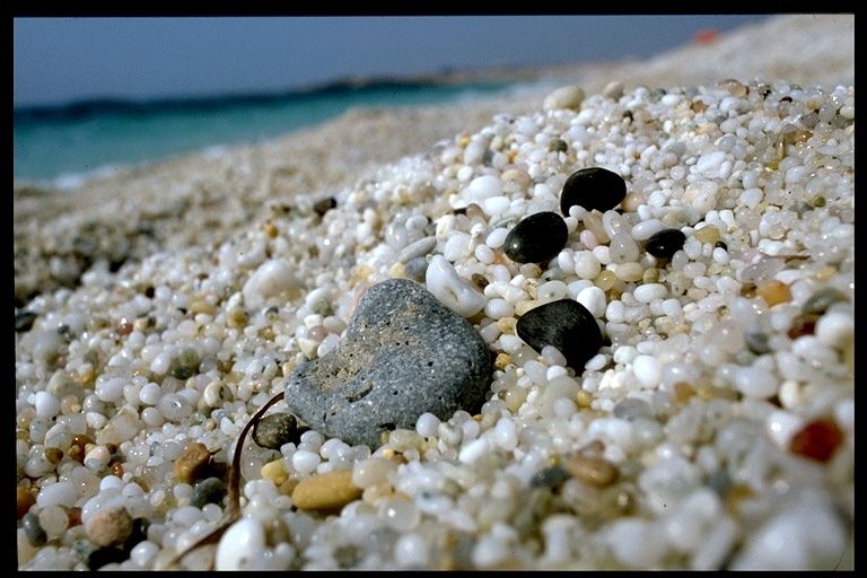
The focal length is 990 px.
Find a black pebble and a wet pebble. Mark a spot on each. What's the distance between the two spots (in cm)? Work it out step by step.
Black pebble: at (562, 331), depth ≈ 22.9 cm
Wet pebble: at (392, 367), depth ≈ 23.1 cm
Gap across the image ≈ 4.1 cm
Depth gap = 23.1 − 22.9 = 0.2 cm
Distance = √(gap across the image² + depth gap²) = √(4.1² + 0.2²) = 4.1 cm
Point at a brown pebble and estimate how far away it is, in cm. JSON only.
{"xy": [326, 491], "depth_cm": 20.7}
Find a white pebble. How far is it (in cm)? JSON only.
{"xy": [453, 288], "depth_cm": 25.0}
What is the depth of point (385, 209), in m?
0.326
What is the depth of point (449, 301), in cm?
25.1
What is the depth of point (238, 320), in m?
0.304
